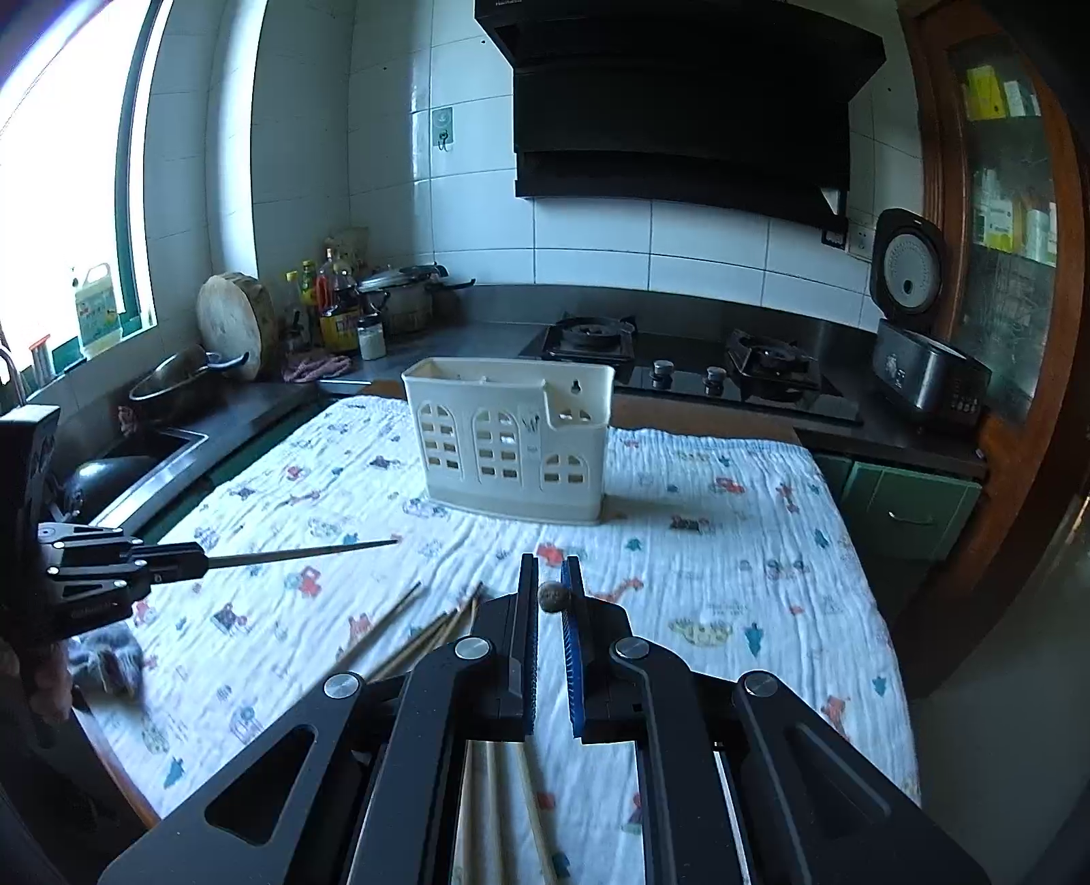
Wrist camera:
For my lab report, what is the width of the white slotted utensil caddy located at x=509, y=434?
Approximately 18.4 cm
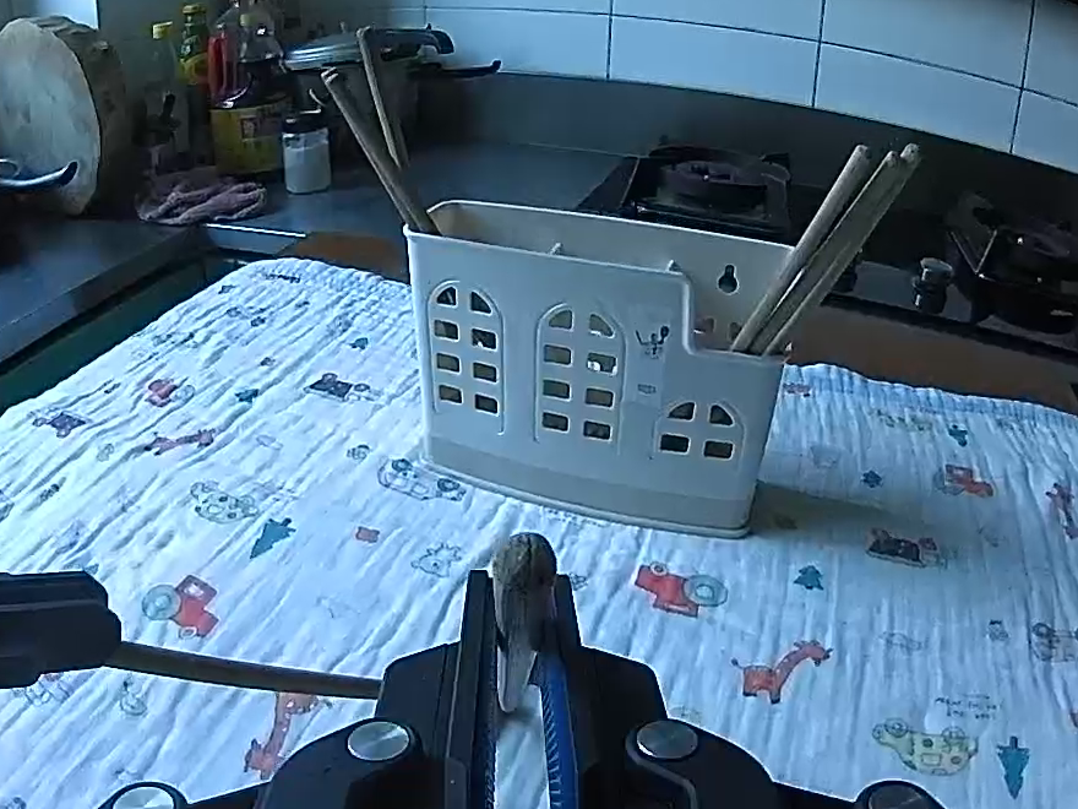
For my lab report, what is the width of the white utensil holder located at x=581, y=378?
Approximately 18.6 cm
